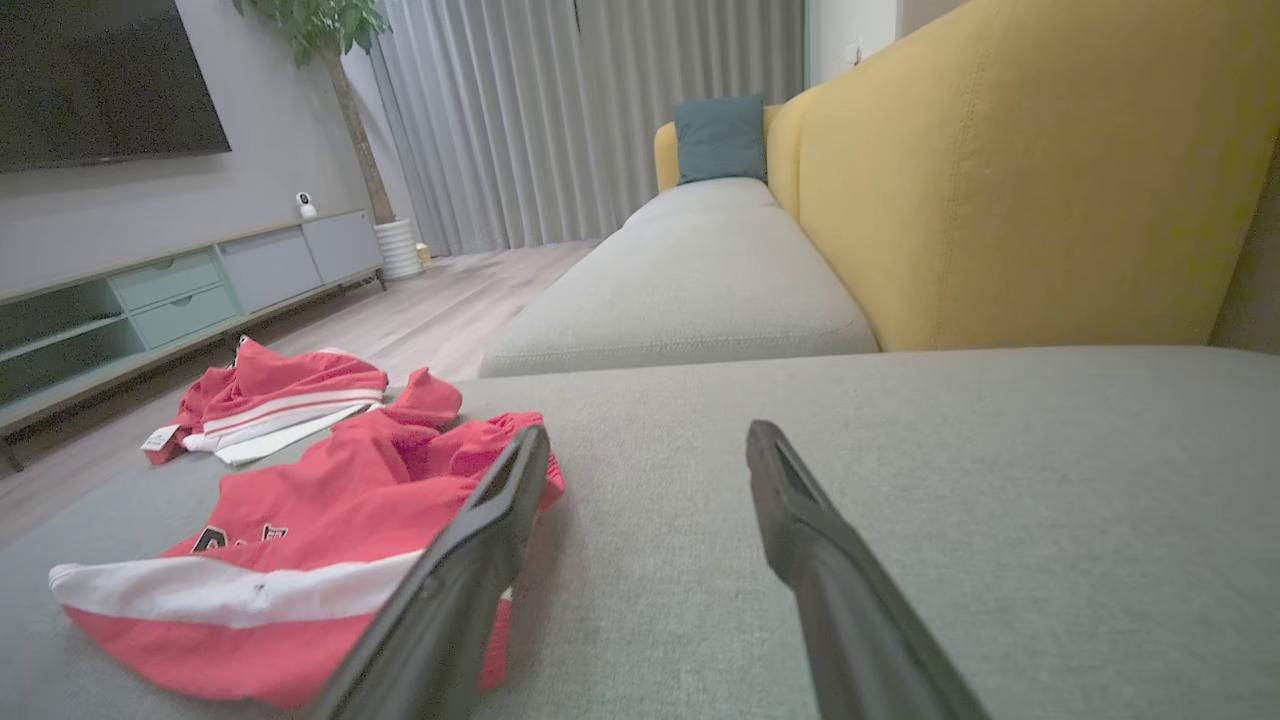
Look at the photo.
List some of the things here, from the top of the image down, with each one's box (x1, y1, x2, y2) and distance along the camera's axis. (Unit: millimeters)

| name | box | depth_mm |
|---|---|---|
| gray curtain | [374, 0, 803, 255] | 3514 |
| yellow and gray sofa | [482, 0, 1280, 376] | 449 |
| dark teal cushion | [674, 94, 767, 185] | 2504 |
| TV cabinet | [0, 211, 381, 470] | 2420 |
| red and white garment | [143, 337, 388, 464] | 470 |
| red and white garment | [50, 370, 541, 708] | 234 |

